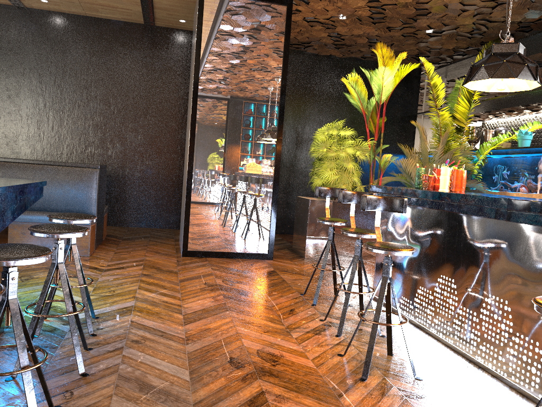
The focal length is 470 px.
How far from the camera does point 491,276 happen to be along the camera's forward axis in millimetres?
3139

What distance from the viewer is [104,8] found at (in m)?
7.84

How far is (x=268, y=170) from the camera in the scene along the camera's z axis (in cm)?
647

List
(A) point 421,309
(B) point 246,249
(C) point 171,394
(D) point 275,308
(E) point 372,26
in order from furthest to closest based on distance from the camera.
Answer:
(E) point 372,26, (B) point 246,249, (D) point 275,308, (A) point 421,309, (C) point 171,394

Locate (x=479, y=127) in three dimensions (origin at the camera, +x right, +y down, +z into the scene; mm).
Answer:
(3708, -1352, 8357)

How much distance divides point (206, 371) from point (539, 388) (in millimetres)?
1931

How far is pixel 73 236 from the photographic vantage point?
8.56 ft

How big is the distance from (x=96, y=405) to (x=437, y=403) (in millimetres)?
1824

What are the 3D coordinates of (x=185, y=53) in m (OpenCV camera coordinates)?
(-1.59, -2.79, 8.75)

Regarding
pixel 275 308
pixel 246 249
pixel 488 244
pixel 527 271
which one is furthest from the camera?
pixel 246 249

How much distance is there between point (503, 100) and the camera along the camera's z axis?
24.4 feet

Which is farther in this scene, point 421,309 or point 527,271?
point 421,309

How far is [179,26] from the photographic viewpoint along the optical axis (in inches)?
337

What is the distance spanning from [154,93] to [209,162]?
3.13m

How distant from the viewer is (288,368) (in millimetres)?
2942

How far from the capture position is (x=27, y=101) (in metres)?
8.23

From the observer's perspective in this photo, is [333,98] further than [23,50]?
Yes

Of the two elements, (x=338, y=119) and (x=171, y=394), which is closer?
(x=171, y=394)

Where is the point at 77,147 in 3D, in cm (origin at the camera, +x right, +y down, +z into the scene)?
(-350, -102, 847)

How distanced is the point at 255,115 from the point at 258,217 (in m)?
1.38

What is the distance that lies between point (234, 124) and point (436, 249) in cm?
343

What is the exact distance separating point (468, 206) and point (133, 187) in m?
6.76

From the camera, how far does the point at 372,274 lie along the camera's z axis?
20.0 feet
